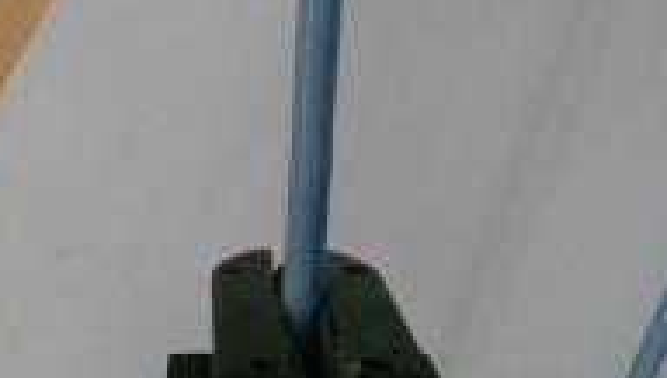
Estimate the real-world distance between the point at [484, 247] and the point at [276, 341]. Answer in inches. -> 6.4 in
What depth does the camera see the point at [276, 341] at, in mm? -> 82 mm
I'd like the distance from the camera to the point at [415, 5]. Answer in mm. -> 278 mm
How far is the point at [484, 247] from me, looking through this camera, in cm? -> 23.6 cm
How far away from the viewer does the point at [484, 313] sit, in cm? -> 22.9 cm
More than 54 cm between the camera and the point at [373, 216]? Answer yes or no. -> No
